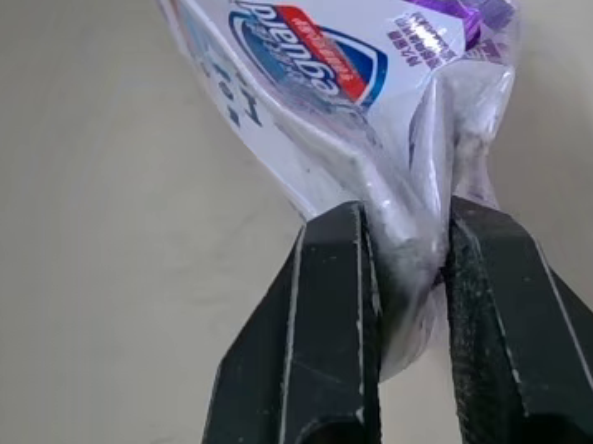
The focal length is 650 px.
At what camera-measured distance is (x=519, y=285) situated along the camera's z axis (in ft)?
0.227

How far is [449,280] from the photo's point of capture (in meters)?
0.083

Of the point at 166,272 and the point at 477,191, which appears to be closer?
the point at 477,191

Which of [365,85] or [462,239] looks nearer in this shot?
[462,239]

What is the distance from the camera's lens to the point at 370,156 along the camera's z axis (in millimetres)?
97

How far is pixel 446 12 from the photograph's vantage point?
0.133 metres

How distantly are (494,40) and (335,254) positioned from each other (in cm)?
7.6

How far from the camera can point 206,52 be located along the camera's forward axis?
0.456 ft

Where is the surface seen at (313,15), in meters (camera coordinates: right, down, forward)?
(0.004, -0.044, 0.134)

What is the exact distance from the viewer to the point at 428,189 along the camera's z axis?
90 millimetres

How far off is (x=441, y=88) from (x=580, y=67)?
8.8cm

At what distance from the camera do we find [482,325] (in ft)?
0.227

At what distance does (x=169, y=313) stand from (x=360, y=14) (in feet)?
0.252

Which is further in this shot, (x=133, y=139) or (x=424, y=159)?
(x=133, y=139)

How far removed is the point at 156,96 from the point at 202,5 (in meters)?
0.035

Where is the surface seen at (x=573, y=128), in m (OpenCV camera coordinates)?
(0.076, -0.026, 0.170)

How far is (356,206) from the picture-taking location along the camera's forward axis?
88mm

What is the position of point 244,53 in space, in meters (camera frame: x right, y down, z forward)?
(-0.010, -0.034, 0.130)

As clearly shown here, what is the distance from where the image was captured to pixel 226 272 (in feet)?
0.489

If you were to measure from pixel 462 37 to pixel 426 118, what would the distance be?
0.031m

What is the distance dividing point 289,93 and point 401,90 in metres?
0.021

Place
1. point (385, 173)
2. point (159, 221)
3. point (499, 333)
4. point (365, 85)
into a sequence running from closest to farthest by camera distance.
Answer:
1. point (499, 333)
2. point (385, 173)
3. point (365, 85)
4. point (159, 221)

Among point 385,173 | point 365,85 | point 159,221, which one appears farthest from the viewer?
point 159,221
